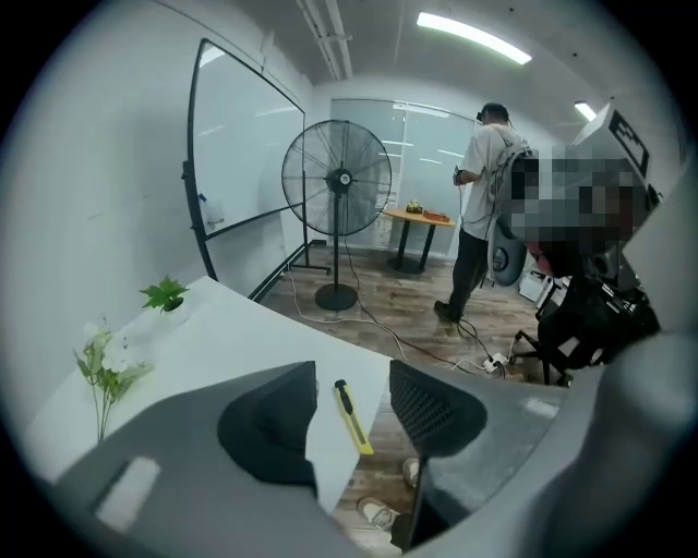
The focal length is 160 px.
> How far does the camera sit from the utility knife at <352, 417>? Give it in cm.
16.7 cm from the camera.
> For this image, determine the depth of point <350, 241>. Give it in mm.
About 2649 mm from the camera.
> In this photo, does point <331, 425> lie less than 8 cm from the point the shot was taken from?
No.
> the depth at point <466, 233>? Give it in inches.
About 39.8 in.
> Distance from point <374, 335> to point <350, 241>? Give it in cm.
I'd say 181.5 cm.
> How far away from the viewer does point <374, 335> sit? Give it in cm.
118.3 cm from the camera.
